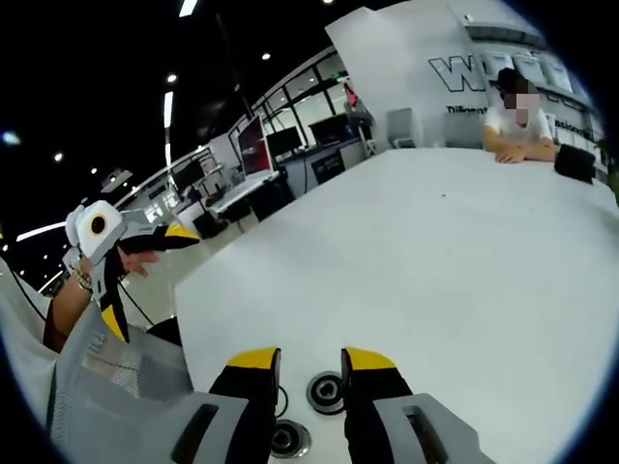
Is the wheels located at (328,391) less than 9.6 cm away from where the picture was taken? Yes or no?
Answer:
no
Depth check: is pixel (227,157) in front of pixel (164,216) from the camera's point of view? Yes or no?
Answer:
no
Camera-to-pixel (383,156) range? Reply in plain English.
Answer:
About 90.5 cm from the camera.
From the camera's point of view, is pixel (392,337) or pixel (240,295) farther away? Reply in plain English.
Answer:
Pixel (240,295) is the more distant one.
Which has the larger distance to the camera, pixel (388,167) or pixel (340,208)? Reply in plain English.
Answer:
The more distant is pixel (388,167).
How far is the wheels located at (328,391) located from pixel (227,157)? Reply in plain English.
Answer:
I get 600.5 cm.
